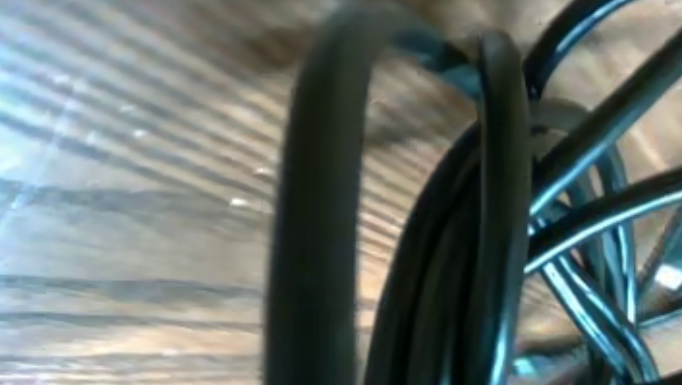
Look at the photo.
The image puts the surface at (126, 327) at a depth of 11.8 cm.
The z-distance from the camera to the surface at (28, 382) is 11.8 cm.
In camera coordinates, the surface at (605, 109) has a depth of 9.7 cm.
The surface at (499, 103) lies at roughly 7.9 cm from the camera.
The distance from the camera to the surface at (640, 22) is 11.2 cm.
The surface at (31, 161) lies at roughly 8.7 cm from the camera.
